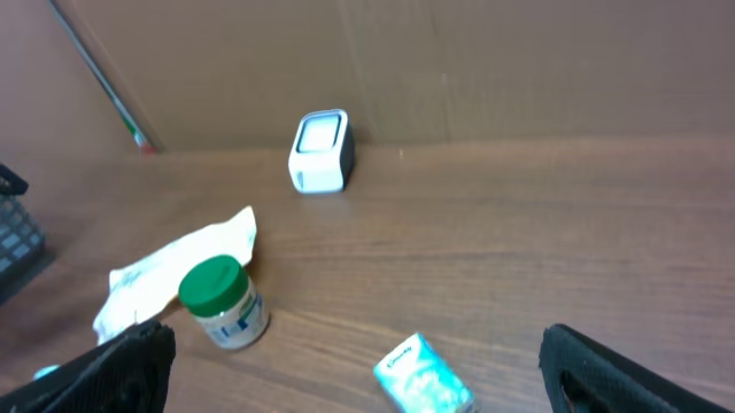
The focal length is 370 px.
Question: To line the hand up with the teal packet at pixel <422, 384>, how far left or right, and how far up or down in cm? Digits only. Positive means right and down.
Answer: [+4.5, +18.1]

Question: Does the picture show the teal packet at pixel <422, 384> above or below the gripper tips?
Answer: below

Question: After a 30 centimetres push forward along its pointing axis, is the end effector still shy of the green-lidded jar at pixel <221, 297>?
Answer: no

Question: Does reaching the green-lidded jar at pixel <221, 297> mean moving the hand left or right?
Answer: left

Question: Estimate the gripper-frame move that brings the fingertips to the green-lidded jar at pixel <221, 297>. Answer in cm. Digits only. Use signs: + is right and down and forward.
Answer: [-14.0, +15.9, +21.6]

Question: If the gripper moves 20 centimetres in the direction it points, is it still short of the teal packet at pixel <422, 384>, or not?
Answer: no

